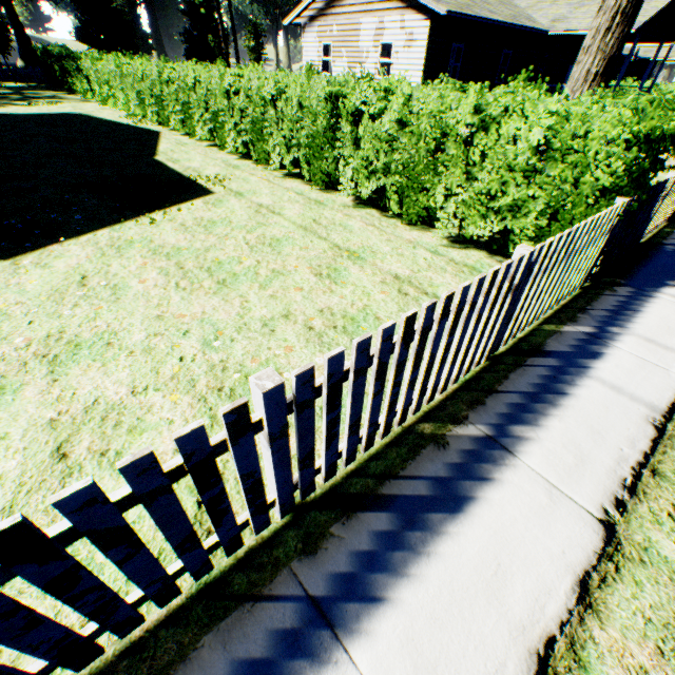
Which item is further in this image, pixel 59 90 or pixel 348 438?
pixel 59 90

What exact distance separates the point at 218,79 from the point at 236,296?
361 inches

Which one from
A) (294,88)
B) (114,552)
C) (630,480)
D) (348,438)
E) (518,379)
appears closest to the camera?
(114,552)

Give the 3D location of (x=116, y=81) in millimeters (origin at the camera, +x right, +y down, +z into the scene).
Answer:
(-10761, -12457, 16438)

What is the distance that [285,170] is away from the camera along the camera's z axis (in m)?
9.89

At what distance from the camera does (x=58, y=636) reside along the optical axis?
143 cm

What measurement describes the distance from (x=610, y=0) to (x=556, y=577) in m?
8.11

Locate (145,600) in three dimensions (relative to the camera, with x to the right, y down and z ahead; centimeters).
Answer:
(-101, 138, 177)

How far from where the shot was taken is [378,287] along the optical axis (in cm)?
481

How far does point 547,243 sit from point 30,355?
16.9 ft

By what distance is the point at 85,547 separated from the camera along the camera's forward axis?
2135mm

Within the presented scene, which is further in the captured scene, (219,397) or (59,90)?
(59,90)

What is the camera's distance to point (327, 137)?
23.9 feet

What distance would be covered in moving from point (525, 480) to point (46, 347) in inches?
185

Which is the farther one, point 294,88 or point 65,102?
point 65,102

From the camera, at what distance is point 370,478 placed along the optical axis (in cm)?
246

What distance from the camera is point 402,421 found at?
285cm

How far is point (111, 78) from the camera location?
57.1 ft

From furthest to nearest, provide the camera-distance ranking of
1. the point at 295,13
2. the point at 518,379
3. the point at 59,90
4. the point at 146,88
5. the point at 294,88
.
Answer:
the point at 59,90
the point at 295,13
the point at 146,88
the point at 294,88
the point at 518,379

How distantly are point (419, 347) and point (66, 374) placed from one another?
3342 mm

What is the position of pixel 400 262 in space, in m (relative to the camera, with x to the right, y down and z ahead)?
(1.01, -1.22, 5.46)

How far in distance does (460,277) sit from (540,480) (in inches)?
130

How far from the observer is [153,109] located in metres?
15.0
